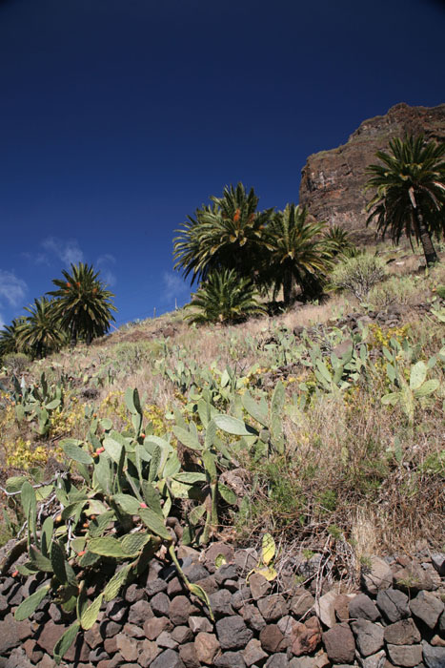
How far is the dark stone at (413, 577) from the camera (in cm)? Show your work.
Edges: (392, 577), (440, 577)
Real span ≈ 18.5 cm
Span in pixels = 440 - 392 = 48 px
Focal length ≈ 330 px
Depth = focal length × real span / span in pixels = 330 × 18.5 / 48 = 127.2 cm
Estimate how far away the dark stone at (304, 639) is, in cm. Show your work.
Edges: (310, 617), (309, 654)
Real span ≈ 14.3 cm
Span in pixels = √((310 - 309)² + (654 - 617)²) = 37 px
Depth = focal length × real span / span in pixels = 330 × 14.3 / 37 = 127.5 cm
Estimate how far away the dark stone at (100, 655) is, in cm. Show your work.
Edges: (89, 661), (107, 653)
Real span ≈ 8.5 cm
Span in pixels = √((107 - 89)² + (661 - 653)²) = 20 px
Depth = focal length × real span / span in pixels = 330 × 8.5 / 20 = 140.2 cm
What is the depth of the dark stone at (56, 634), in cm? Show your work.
Edges: (38, 635), (89, 651)
Real span ≈ 24.7 cm
Span in pixels = √((89 - 38)² + (651 - 635)²) = 53 px
Depth = focal length × real span / span in pixels = 330 × 24.7 / 53 = 153.8 cm
